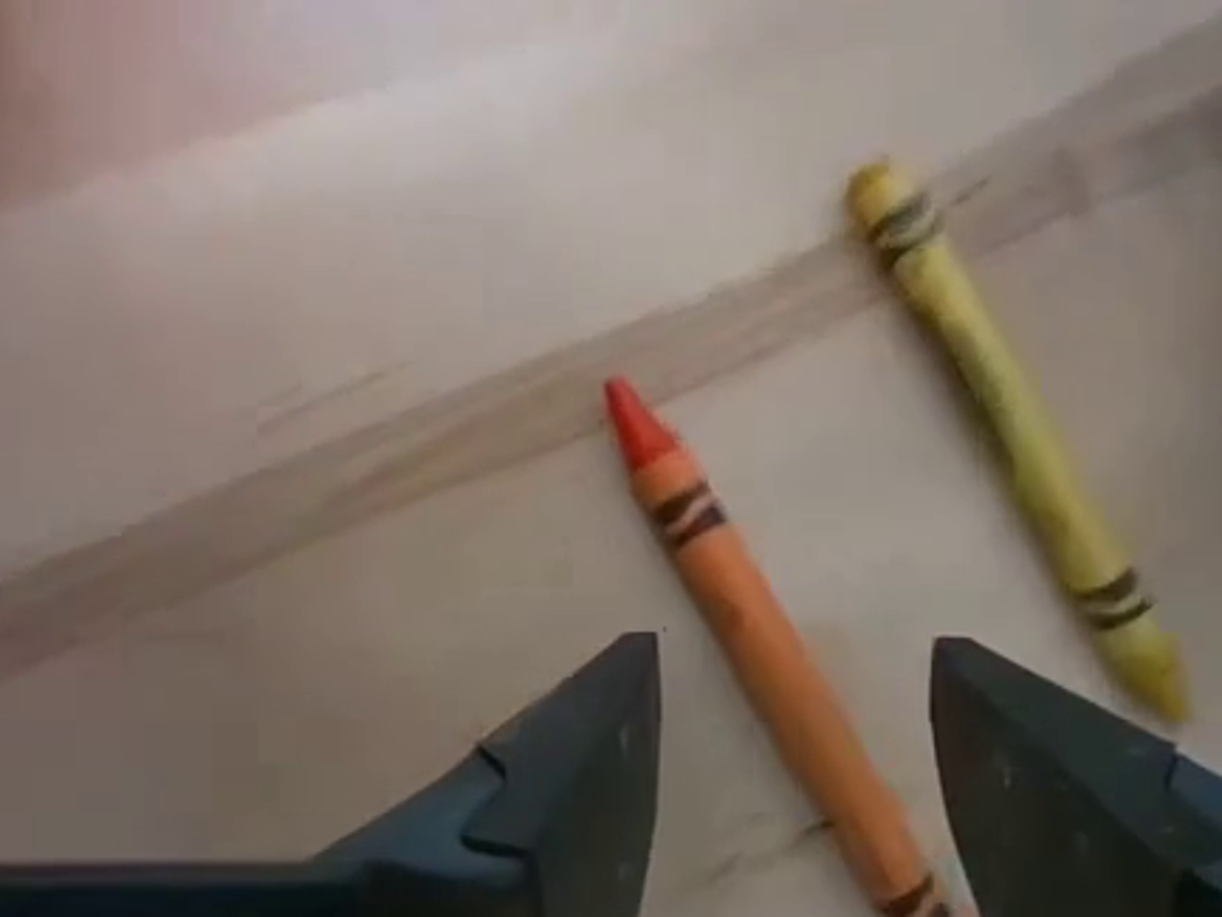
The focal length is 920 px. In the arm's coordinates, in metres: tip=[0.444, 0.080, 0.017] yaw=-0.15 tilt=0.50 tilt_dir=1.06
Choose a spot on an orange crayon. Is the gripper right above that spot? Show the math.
Orange crayon: at (737, 599)
Where the gripper would land: (770, 669)
Gap right in the image ~ -0.004 m
Gap up in the image ~ 0.009 m
Image right, in the arm's axes = (cos(yaw), sin(yaw)) = (cos(-0.15), sin(-0.15)) = (0.989, -0.149)
Image up, in the arm's axes = (-sin(yaw), cos(yaw)) = (0.149, 0.989)
Move = gap right * image right + gap up * image up = -0.004 * (0.989, -0.149) + 0.009 * (0.149, 0.989) = (-0.003, 0.009) m
Target = tip + move = (0.444, 0.080) + (-0.003, 0.009) = (0.441, 0.089) m
Length of the move = sqrt((-0.003)**2 + 0.009**2) = 0.009 m
Lined up (within 0.02 m)? 0.009 < 0.02, so yes
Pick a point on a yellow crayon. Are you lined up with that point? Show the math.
Yellow crayon: at (1014, 444)
Where the gripper would land: (770, 669)
Gap right in the image ~ 0.037 m
Gap up in the image ~ 0.032 m
Image right, in the arm's axes = (cos(yaw), sin(yaw)) = (cos(-0.15), sin(-0.15)) = (0.989, -0.149)
Image up, in the arm's axes = (-sin(yaw), cos(yaw)) = (0.149, 0.989)
Move = gap right * image right + gap up * image up = 0.037 * (0.989, -0.149) + 0.032 * (0.149, 0.989) = (0.041, 0.026) m
Target = tip + move = (0.444, 0.080) + (0.041, 0.026) = (0.485, 0.106) m
Length of the move = sqrt(0.041**2 + 0.026**2) = 0.049 m
Lined up (within 0.02 m)? 0.049 >= 0.02, so no
